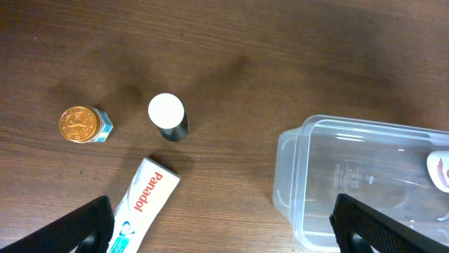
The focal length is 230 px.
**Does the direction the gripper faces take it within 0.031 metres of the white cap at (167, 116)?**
nope

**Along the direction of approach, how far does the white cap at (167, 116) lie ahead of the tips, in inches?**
The white cap at (167, 116) is 4.3 inches ahead.

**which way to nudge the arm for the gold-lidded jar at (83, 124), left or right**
Left for the gold-lidded jar at (83, 124).

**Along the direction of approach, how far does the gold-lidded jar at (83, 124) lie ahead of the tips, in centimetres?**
Around 14.7 centimetres to go.

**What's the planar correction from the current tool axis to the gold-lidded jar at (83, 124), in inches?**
Go 6.0 inches left and 1.3 inches down.

